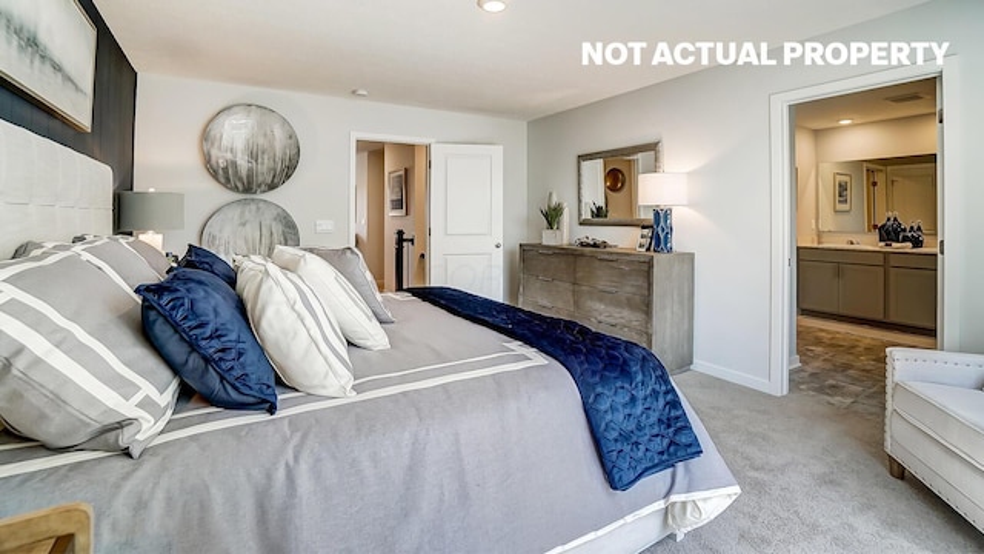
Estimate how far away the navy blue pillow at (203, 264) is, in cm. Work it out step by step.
Opposite edges: (178, 261), (236, 284)
Physical span: about 23.0 cm
Span in the image = sqrt((236 - 178)^2 + (284 - 261)^2) = 62 px
Focal length: about 500 px
Depth = focal length * physical span / span in the image = 500 * 23.0 / 62 = 185.5 cm
